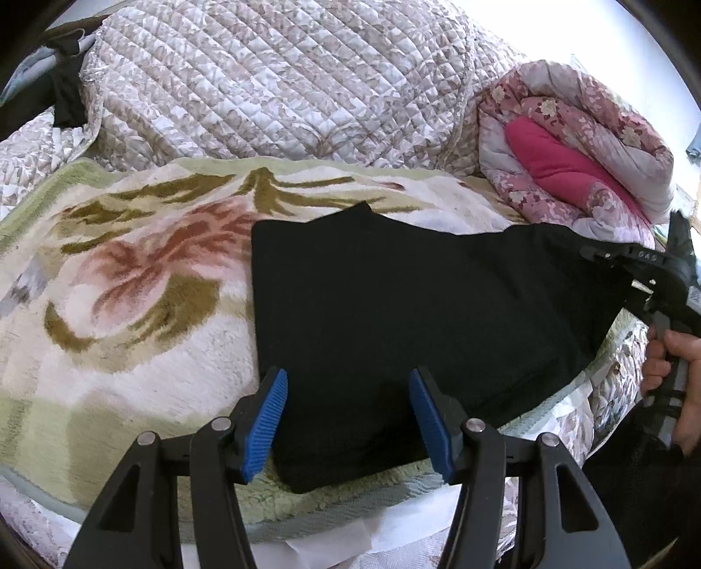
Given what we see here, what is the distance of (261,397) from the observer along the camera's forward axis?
0.092 meters

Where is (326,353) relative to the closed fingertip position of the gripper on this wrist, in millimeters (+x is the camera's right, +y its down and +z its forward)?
(-10, -7, 8)

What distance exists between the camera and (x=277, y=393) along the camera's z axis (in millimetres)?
103

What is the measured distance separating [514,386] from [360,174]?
38.0cm

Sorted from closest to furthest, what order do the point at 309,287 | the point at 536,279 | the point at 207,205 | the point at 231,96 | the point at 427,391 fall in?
the point at 427,391, the point at 309,287, the point at 536,279, the point at 207,205, the point at 231,96

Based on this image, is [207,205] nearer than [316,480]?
No

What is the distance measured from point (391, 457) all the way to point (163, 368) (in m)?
0.130

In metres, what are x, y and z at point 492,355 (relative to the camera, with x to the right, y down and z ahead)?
(0.091, 0.034, 0.147)

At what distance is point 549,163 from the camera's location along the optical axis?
0.362 meters

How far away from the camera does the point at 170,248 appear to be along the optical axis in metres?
0.205

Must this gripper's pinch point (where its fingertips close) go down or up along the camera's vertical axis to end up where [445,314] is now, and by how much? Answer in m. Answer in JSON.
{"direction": "up", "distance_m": 0.026}

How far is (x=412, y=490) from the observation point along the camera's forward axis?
10.6 centimetres

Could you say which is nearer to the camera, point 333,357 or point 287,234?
point 333,357

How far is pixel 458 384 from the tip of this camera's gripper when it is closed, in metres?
0.063

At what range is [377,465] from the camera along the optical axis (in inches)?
4.24

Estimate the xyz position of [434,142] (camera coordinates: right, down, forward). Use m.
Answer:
(0.194, -0.347, 0.491)

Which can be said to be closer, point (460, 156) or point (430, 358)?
point (430, 358)

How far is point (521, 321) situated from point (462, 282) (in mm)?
56

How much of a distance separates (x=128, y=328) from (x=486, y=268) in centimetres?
28.9

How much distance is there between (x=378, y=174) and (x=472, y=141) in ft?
1.000

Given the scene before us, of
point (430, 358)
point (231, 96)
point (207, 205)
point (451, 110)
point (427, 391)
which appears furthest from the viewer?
point (451, 110)

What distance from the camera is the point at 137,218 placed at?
233 mm

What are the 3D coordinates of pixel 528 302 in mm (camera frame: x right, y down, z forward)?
(150, 1, 185)

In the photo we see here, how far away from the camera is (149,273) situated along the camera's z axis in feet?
0.609

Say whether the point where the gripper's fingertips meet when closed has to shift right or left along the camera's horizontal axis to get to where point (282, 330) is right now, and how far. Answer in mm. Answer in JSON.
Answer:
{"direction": "left", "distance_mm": 35}

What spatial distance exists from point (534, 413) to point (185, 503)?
21.9 centimetres

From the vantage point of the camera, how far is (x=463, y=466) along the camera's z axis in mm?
60
